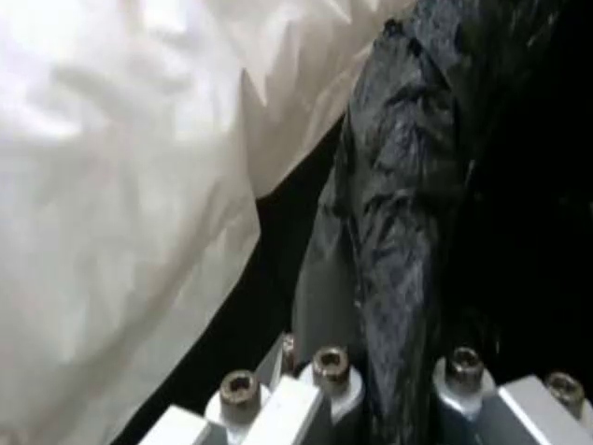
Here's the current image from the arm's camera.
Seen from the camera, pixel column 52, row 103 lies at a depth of 28.0 centimetres.
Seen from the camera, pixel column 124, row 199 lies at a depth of 30.1 centimetres.
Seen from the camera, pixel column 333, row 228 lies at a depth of 12.5 centimetres.
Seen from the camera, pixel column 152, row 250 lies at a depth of 31.4 centimetres.
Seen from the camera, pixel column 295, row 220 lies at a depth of 48.2 centimetres.
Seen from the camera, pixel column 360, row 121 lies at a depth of 12.2 centimetres.
